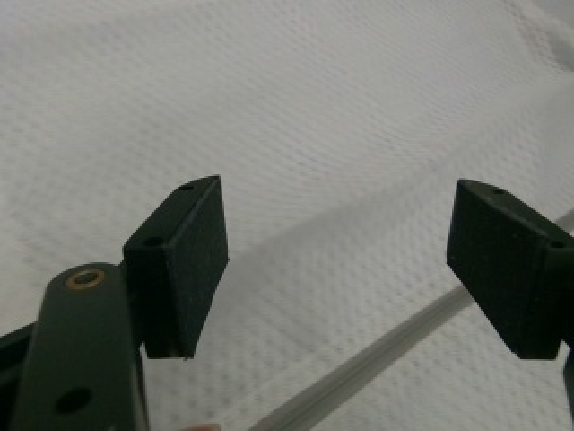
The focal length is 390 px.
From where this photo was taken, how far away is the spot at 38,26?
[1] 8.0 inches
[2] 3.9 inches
[1]
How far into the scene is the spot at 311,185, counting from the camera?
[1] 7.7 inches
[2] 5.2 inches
[1]
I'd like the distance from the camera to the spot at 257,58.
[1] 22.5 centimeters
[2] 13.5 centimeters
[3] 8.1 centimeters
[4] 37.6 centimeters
[1]
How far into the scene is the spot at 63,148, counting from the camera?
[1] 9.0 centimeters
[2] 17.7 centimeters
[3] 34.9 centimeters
[2]
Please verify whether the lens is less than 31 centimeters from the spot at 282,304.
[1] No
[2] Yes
[2]
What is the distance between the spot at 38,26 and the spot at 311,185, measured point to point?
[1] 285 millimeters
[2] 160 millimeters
[2]
